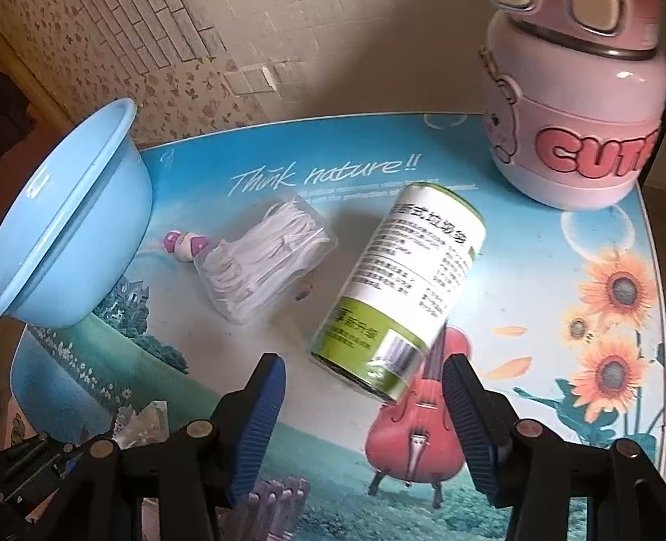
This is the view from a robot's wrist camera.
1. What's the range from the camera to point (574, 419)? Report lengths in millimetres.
118 millimetres or so.
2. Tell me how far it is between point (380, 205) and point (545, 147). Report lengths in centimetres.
Estimated: 10.7 centimetres.
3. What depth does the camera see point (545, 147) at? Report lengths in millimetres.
137 millimetres or so.
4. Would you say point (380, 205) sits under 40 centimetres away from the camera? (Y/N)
Y.
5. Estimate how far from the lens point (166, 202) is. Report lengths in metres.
Roughly 0.304 metres.
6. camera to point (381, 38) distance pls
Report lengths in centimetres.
Maybe 63.6 centimetres.
